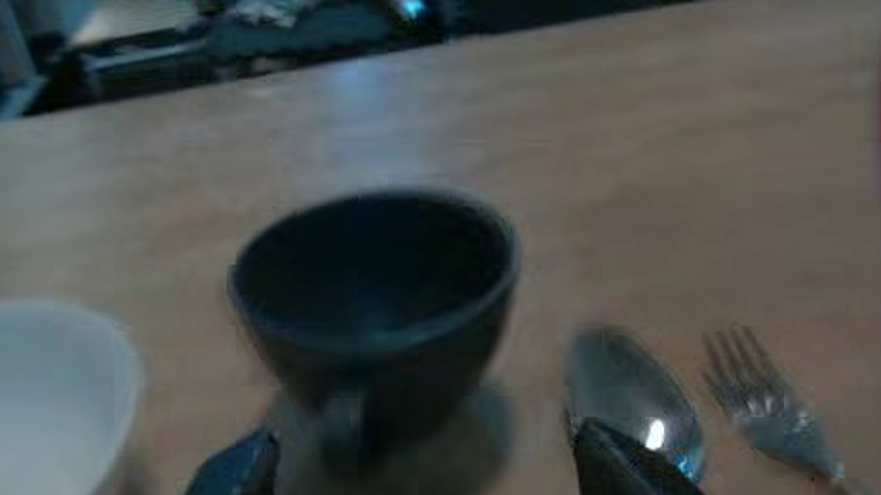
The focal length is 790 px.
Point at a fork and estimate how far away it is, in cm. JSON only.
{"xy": [779, 423], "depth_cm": 24.2}
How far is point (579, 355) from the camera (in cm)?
27.9
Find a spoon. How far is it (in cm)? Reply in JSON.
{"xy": [632, 400], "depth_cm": 25.6}
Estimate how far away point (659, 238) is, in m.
0.343
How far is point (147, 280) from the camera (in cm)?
37.9
